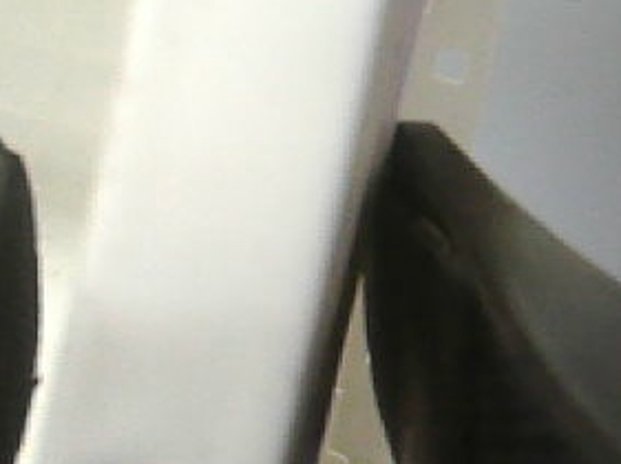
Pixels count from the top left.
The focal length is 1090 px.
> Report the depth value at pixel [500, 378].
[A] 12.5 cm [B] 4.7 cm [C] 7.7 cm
[C]
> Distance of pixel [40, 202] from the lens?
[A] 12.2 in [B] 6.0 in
[A]
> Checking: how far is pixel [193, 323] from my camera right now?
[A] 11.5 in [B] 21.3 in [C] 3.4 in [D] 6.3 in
[C]
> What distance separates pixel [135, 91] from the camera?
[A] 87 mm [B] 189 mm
[A]
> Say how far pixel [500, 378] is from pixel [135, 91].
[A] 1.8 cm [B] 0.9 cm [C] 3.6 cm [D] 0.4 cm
[C]
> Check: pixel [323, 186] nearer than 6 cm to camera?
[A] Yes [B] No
[B]
